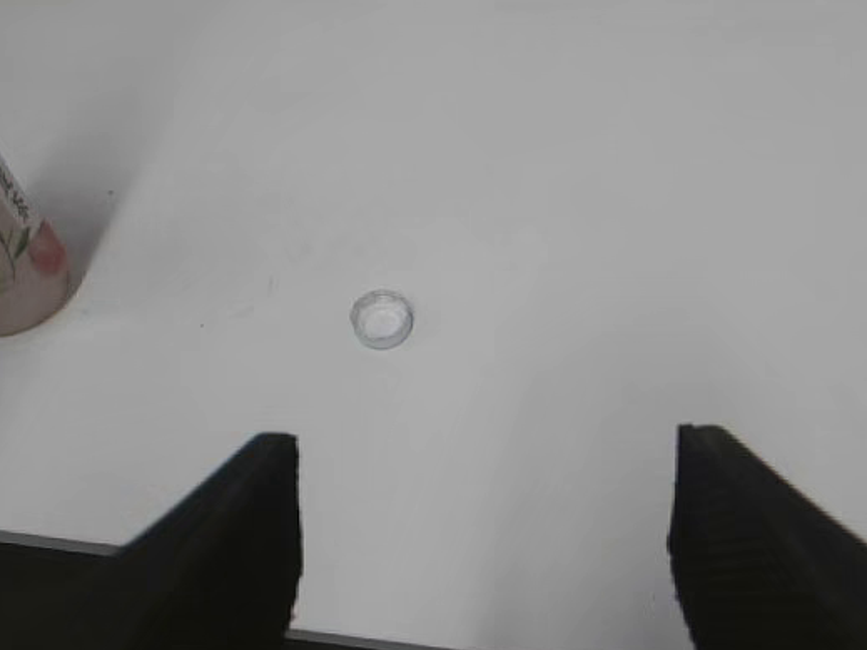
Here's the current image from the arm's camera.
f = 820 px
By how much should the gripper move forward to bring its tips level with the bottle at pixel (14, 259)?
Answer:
Close to 281 mm.
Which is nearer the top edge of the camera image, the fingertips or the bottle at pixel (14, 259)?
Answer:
The bottle at pixel (14, 259) is closer to the top edge than the fingertips.
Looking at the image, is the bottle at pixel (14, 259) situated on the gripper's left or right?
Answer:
The bottle at pixel (14, 259)? left.
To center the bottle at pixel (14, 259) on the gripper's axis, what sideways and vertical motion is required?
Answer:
Shift 224 mm to the left and 65 mm down.
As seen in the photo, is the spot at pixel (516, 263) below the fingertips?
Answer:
No.
